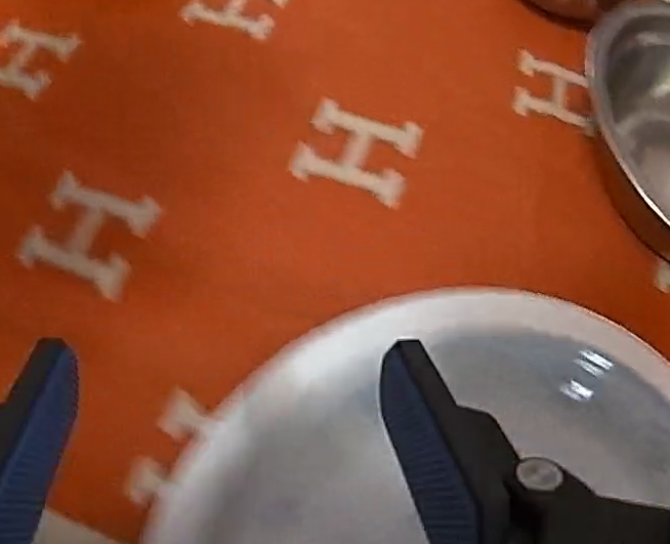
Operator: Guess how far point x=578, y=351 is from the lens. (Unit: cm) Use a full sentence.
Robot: From where the picture was taken, point x=578, y=351 is about 21.5 centimeters away.
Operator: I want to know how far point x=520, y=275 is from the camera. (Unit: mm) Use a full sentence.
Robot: Point x=520, y=275 appears at a camera distance of 247 millimeters.
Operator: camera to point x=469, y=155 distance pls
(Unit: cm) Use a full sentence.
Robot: The camera sees point x=469, y=155 at a depth of 26.9 centimeters.
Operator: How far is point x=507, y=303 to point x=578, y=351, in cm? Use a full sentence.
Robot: distance from point x=507, y=303 to point x=578, y=351 is roughly 3.2 centimeters
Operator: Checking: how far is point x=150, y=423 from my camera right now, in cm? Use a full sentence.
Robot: Point x=150, y=423 is at a depth of 20.7 centimeters.
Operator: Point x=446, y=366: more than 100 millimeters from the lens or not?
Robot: yes
